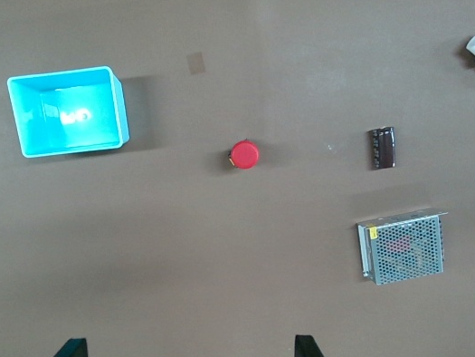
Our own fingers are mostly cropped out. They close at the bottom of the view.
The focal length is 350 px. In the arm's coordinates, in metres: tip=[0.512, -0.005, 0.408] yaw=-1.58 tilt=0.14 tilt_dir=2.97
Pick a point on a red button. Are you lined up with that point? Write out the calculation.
Red button: pixel (243, 156)
Spot straight below the gripper: (214, 193)
Gap right in the picture ≈ 0.043 m
Gap up in the picture ≈ 0.064 m
Picture right, in the arm's axes = (cos(yaw), sin(yaw)) = (cos(-1.58), sin(-1.58)) = (-0.009, -1.000)
Picture up, in the arm's axes = (-sin(yaw), cos(yaw)) = (1.000, -0.009)
Move = gap right × picture right + gap up × picture up = 0.043 × (-0.009, -1.000) + 0.064 × (1.000, -0.009) = (0.064, -0.044) m
New position = tip + move = (0.512, -0.005) + (0.064, -0.044) = (0.576, -0.049) m
Length of the move = √(0.064² + (-0.044)²) = 0.078 m
Lined up (within 0.02 m)? 0.078 ≥ 0.02, so no
